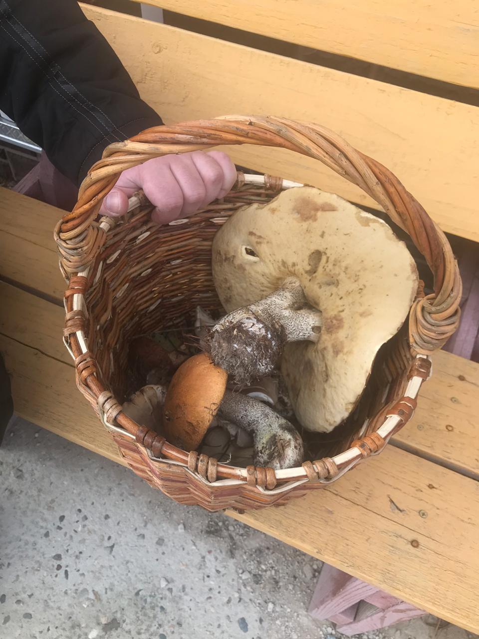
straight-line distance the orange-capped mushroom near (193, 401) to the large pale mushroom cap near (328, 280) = 6 in
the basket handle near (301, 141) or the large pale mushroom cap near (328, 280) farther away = the large pale mushroom cap
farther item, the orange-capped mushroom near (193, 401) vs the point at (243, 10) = the point at (243, 10)
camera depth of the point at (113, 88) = 25 in
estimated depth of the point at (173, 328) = 28 in
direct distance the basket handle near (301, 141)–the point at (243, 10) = 15 in
